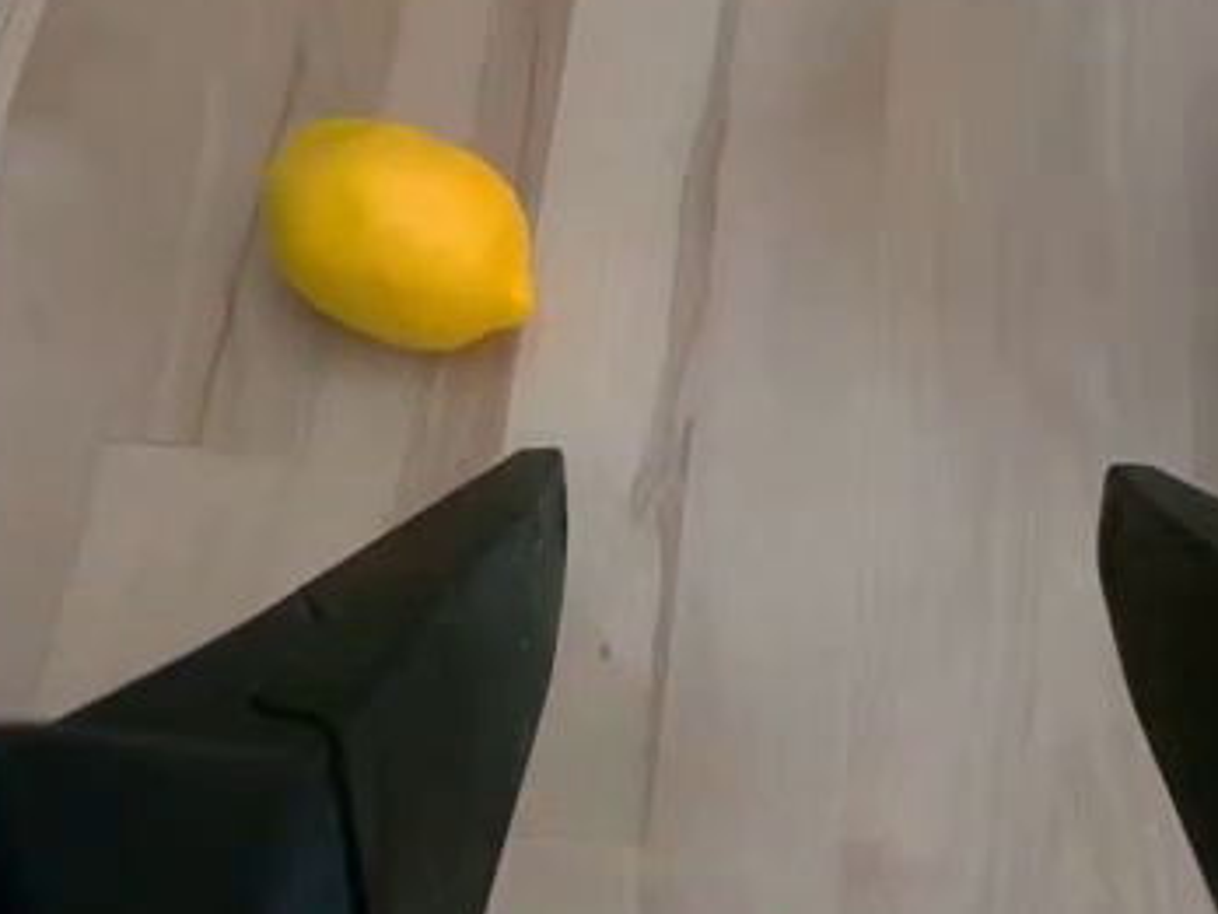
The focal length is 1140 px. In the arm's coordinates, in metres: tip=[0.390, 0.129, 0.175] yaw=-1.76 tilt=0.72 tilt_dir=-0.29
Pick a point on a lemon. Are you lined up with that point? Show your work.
Lemon: pixel (397, 215)
Where the gripper would land if lowered straight down: (718, 641)
Offset right in the image ~ -0.077 m
Offset up in the image ~ 0.086 m
Image right, in the arm's axes = (cos(yaw), sin(yaw)) = (cos(-1.76), sin(-1.76)) = (-0.188, -0.982)
Image up, in the arm's axes = (-sin(yaw), cos(yaw)) = (0.982, -0.188)
Move = offset right * image right + offset up * image up = -0.077 * (-0.188, -0.982) + 0.086 * (0.982, -0.188) = (0.099, 0.059) m
New position = tip + move = (0.390, 0.129) + (0.099, 0.059) = (0.489, 0.188) m
Distance to move = sqrt(0.099**2 + 0.059**2) = 0.115 m
Lined up (within 0.02 m)? 0.115 >= 0.02, so no
